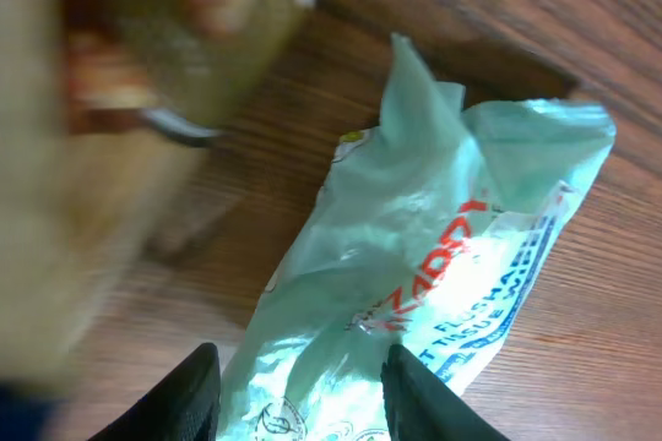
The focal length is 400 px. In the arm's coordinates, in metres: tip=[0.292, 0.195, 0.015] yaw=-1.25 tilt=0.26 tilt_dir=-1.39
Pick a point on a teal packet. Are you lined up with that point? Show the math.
Teal packet: at (455, 189)
Where the gripper would land: (299, 364)
Offset right in the picture ≈ 0.032 m
Offset up in the picture ≈ 0.043 m
Picture right, in the arm's axes = (cos(yaw), sin(yaw)) = (cos(-1.25), sin(-1.25)) = (0.315, -0.949)
Picture up, in the arm's axes = (-sin(yaw), cos(yaw)) = (0.949, 0.315)
Move = offset right × picture right + offset up × picture up = 0.032 × (0.315, -0.949) + 0.043 × (0.949, 0.315) = (0.051, -0.017) m
Goal = tip + move = (0.292, 0.195) + (0.051, -0.017) = (0.343, 0.178) m
Length of the move = √(0.051² + (-0.017)²) = 0.054 m
Lined up (within 0.02 m)? 0.054 ≥ 0.02, so no
